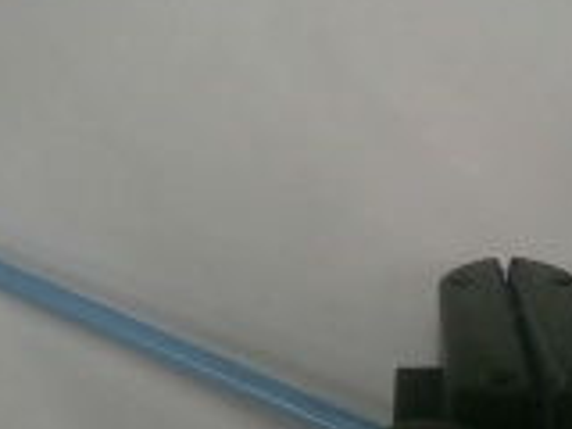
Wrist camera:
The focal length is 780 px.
Input: So is pixel column 294, row 205 further from the camera than 6.3 cm, would you say? Answer in JSON.
Output: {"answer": true}
Input: Report the depth value at pixel column 155, row 26. Use cm. Answer in JSON.
Output: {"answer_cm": 14.9}
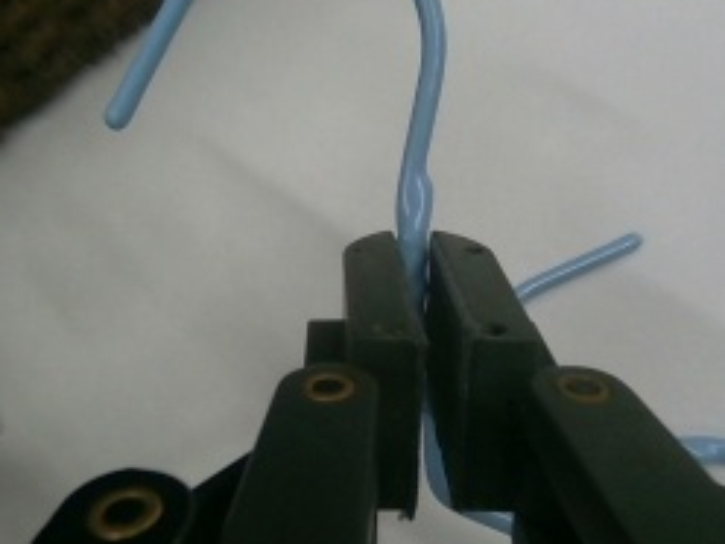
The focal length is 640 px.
Input: So is pixel column 138, row 194 further from the camera than 8.8 cm, would you say? Answer in JSON.
Output: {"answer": true}
Input: Report the depth value at pixel column 621, row 206. Use cm. Answer in JSON.
Output: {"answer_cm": 17.7}
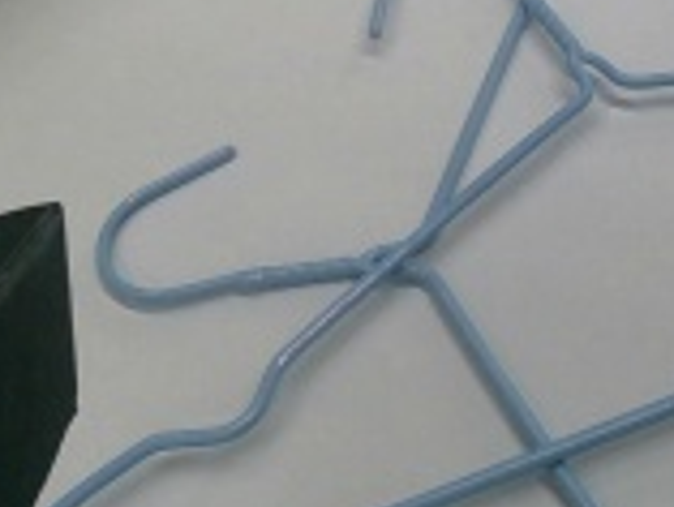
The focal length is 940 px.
Input: So is pixel column 233, row 410 further from the camera than 40 cm, would you say? Answer in JSON.
Output: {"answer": false}
Input: Report the depth value at pixel column 581, row 96. Use cm. Answer in JSON.
Output: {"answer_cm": 29.1}
